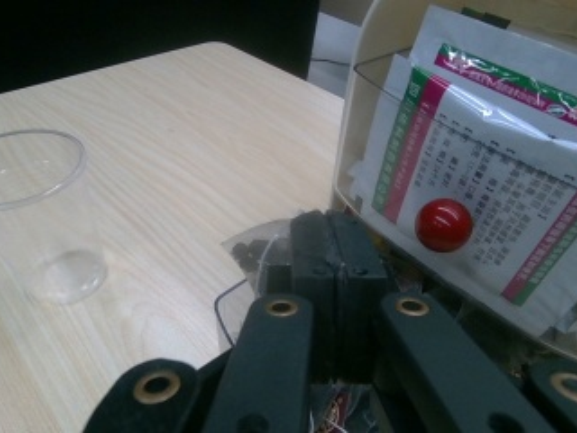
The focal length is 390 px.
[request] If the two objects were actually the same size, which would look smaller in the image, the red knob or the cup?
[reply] the cup
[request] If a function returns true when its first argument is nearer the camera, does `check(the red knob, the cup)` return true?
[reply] yes
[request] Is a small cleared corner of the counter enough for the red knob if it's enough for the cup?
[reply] yes
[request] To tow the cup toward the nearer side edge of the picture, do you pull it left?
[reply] yes
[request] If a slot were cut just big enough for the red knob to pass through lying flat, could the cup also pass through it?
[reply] no
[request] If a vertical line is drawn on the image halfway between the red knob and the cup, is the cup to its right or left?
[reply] left
